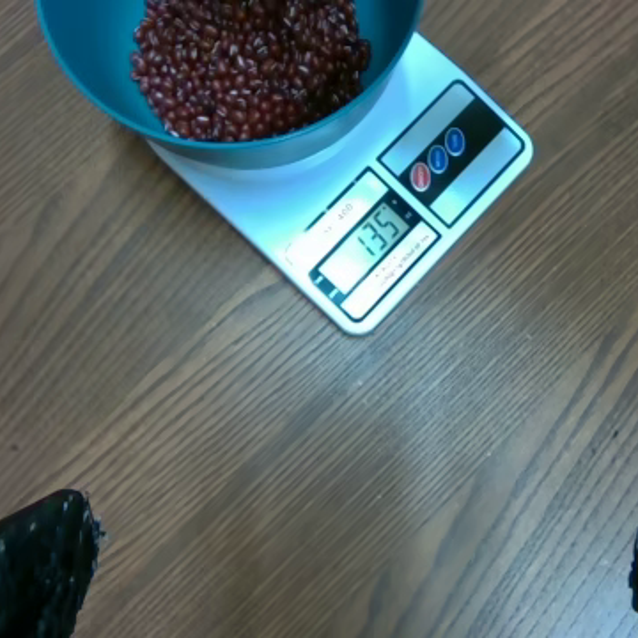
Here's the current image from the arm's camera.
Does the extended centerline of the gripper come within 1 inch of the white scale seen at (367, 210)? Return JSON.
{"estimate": true}
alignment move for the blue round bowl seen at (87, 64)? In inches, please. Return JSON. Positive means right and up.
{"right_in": -5.0, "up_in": 2.5}
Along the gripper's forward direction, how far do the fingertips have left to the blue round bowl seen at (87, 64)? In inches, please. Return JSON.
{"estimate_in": 8.1}
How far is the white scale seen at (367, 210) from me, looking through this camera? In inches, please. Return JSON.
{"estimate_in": 12.3}
